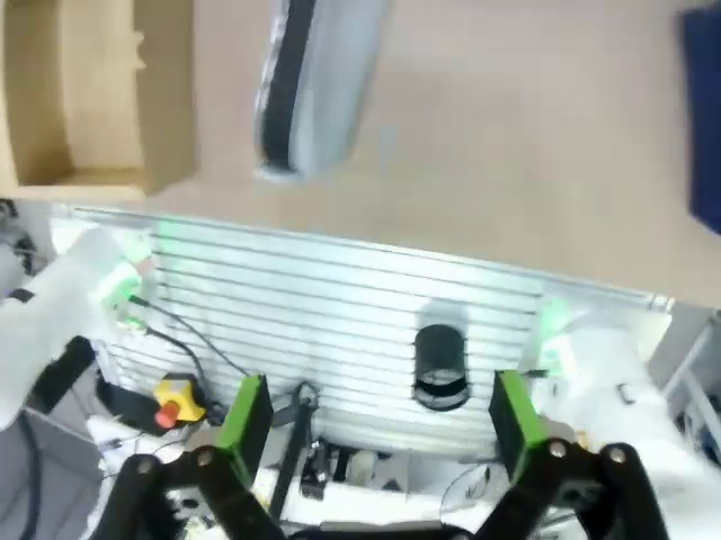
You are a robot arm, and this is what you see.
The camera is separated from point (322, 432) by 747mm.
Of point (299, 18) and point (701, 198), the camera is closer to point (299, 18).
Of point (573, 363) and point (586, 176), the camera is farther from point (573, 363).
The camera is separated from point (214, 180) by 362mm.
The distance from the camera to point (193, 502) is 91mm.
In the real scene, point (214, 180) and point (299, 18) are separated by 197mm, point to point.
